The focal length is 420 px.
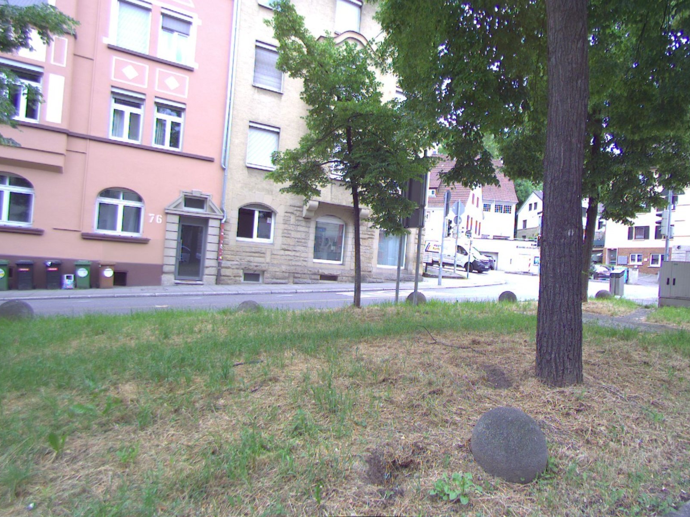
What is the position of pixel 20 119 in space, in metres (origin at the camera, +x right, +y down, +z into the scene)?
(-10.25, -4.23, 14.18)

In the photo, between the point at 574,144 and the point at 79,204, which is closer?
the point at 574,144

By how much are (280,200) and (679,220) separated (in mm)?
42713

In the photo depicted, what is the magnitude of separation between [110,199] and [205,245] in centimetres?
559

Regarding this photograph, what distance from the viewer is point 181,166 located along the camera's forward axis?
16539 millimetres

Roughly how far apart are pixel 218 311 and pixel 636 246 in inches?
2139

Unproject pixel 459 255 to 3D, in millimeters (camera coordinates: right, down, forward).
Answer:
(8413, -221, 30535)

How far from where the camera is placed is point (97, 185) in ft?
51.7

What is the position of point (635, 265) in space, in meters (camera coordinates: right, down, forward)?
(33.55, 0.79, 46.96)

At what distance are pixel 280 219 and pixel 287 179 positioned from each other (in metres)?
10.6

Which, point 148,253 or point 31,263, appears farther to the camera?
point 148,253

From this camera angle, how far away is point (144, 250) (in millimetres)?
16008

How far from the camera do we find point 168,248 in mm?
16596

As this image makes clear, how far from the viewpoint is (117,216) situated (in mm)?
15973

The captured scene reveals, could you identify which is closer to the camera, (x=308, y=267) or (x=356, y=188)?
(x=356, y=188)

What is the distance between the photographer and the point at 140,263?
52.0 ft

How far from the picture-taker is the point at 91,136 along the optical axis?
15.2 metres

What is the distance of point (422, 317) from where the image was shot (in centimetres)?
613

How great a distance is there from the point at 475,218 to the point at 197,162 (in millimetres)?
43038

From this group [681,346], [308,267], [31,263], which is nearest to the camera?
[681,346]

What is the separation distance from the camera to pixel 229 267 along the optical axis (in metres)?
17.3

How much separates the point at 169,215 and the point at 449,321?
13789 millimetres

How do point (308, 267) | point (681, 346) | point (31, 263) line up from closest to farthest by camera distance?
point (681, 346), point (31, 263), point (308, 267)
